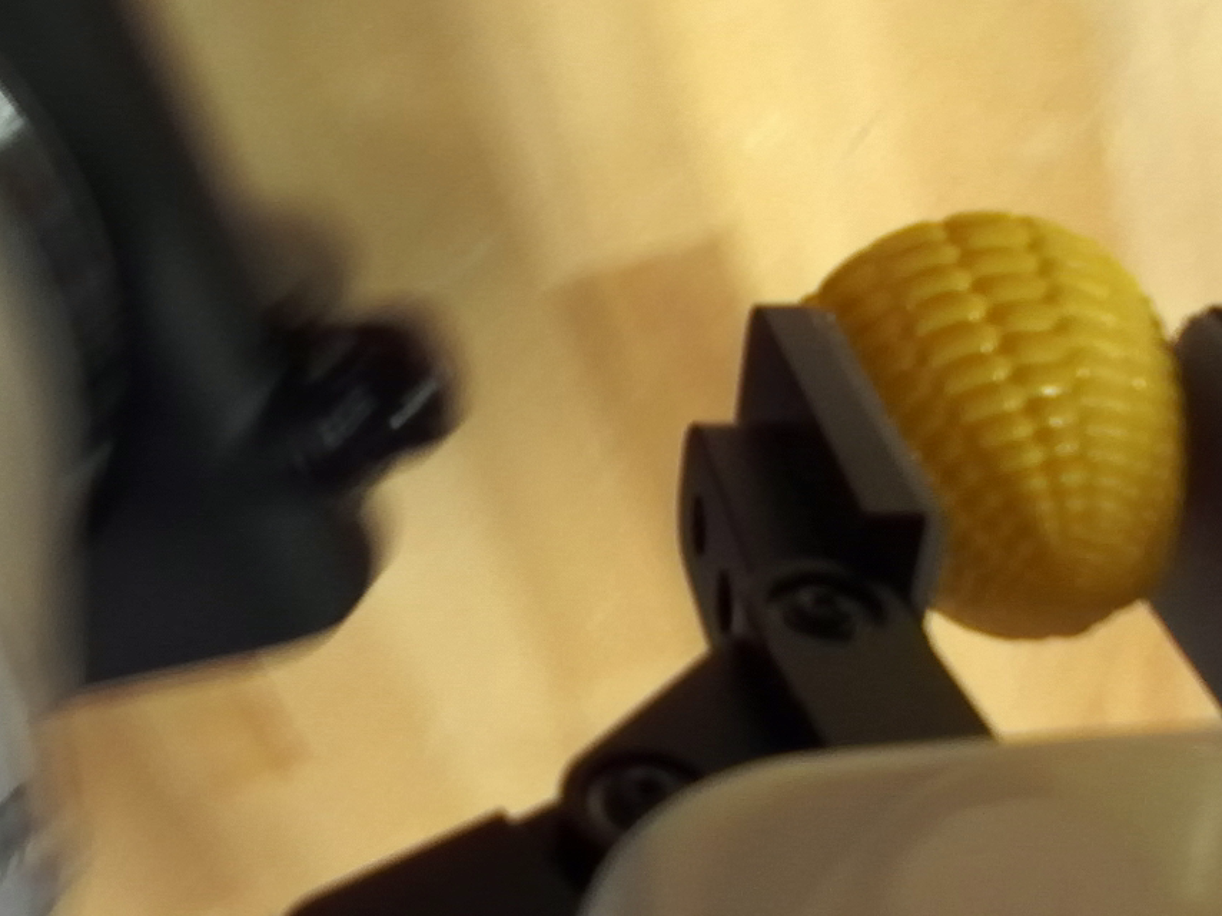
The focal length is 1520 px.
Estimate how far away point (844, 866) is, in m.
0.072
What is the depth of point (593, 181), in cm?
29.0
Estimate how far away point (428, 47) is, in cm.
27.6
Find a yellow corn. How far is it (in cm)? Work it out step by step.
Position in the image: (1026, 405)
Opposite edges: (942, 218), (1111, 615)
Span in the image = √((1111 - 942)² + (615 - 218)²) = 431 px
Real span ≈ 4.4 cm
Depth = focal length × real span / span in the image = 1520 × 4.4 / 431 = 15.5 cm
